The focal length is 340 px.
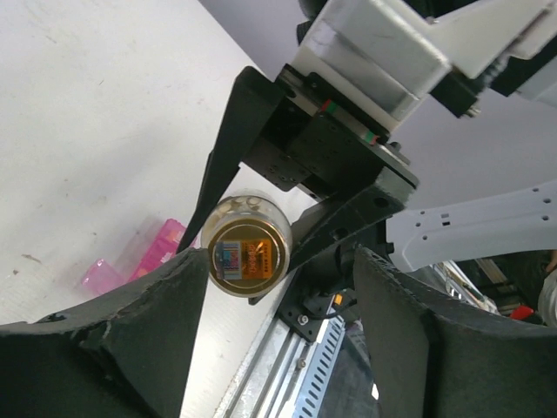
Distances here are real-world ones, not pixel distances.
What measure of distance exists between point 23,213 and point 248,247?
272 mm

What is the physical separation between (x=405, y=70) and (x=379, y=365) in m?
0.092

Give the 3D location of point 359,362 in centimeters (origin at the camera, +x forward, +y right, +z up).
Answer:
(50.7, 12.1, -22.4)

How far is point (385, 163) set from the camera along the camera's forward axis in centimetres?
16.4

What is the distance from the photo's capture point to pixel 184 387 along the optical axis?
0.375ft

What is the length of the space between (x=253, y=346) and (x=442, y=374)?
14.69 inches

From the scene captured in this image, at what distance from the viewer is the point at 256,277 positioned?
0.159 meters

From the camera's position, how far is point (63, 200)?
0.338 meters

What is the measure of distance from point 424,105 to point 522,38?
553 mm

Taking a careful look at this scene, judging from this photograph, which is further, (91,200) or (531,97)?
(91,200)

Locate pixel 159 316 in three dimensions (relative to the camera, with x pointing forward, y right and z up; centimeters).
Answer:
(9.1, -3.2, -2.8)

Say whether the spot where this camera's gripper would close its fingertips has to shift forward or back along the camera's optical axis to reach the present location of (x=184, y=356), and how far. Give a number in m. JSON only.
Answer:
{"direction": "back", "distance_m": 0.034}

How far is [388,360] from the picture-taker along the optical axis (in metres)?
0.097

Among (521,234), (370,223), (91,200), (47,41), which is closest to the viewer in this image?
(370,223)

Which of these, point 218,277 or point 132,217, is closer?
point 218,277

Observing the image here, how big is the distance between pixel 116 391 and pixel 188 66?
1.727 ft

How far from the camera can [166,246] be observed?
1.192ft

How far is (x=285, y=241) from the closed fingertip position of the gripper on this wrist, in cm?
1.2

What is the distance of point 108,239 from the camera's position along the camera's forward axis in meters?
0.350

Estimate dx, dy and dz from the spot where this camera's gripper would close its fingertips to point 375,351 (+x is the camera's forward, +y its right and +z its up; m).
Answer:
(-0.039, 0.031, -0.027)

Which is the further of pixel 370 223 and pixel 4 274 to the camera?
pixel 4 274

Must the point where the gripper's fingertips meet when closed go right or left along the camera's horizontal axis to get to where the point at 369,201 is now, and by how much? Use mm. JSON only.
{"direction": "right", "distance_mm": 45}

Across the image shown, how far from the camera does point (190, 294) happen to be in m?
0.120

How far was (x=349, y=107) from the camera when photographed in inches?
6.41

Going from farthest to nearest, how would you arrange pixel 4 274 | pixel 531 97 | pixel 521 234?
1. pixel 521 234
2. pixel 4 274
3. pixel 531 97

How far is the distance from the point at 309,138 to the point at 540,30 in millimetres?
99

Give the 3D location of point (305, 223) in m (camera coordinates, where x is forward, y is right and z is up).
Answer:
(0.214, 0.017, -0.007)
